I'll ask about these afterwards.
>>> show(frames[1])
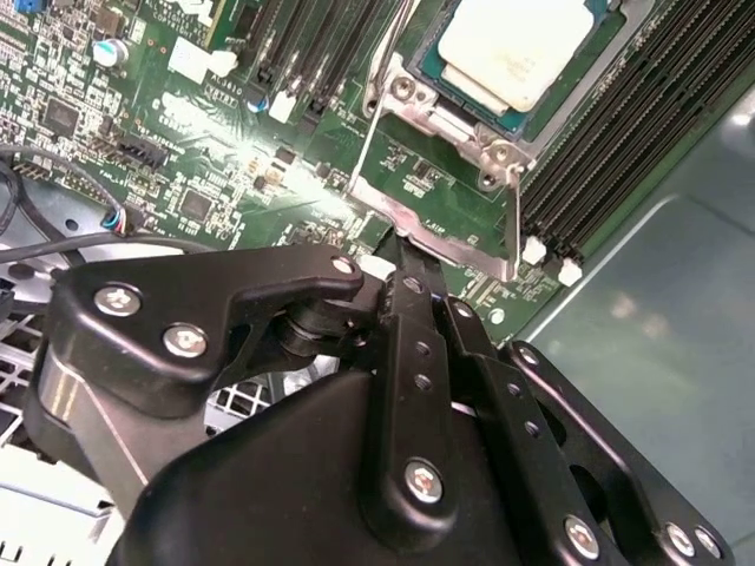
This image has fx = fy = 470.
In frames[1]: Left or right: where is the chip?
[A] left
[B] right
[A]
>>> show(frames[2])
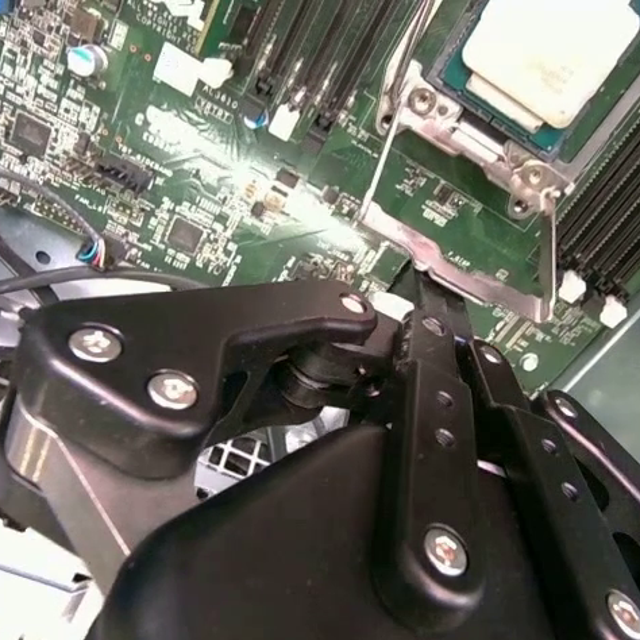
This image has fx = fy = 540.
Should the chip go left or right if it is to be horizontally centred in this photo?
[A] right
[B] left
[A]
